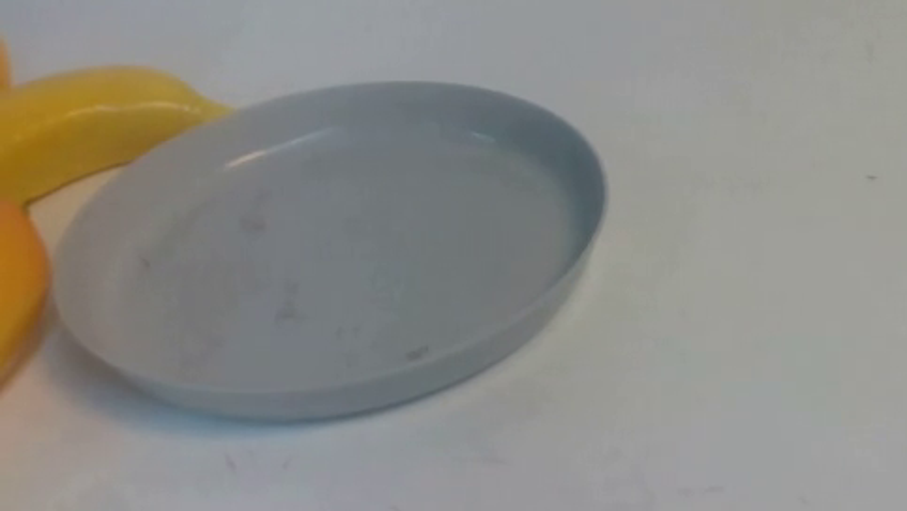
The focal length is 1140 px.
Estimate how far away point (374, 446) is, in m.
0.34
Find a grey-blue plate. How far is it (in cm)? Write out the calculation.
Location: (340, 247)
Edge pixels: (52, 304), (605, 203)
Span in pixels = √((605 - 52)² + (304 - 203)²) = 562 px
Physical span ≈ 19.1 cm
Distance = focal length × physical span / span in pixels = 1140 × 19.1 / 562 = 38.7 cm
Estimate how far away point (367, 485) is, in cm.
32.9
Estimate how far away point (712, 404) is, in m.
0.35
